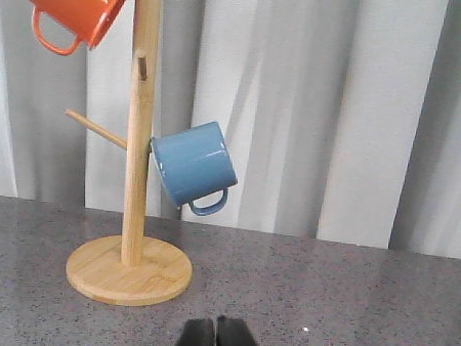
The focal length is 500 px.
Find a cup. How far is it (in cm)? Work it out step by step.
Position in the image: (192, 158)
Edges: (163, 182), (230, 160)
Size in the image = √((230 - 163)² + (182 - 160)²) = 71 px
Real size ≈ 6.6 cm
Depth = focal length · real size / size in the image = 500 · 6.6 / 71 = 46.5 cm
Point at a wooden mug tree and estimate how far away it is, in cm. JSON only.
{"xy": [130, 268], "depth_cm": 52.5}
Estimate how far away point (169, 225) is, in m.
0.661
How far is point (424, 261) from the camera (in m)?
0.654
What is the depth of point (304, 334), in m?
0.479
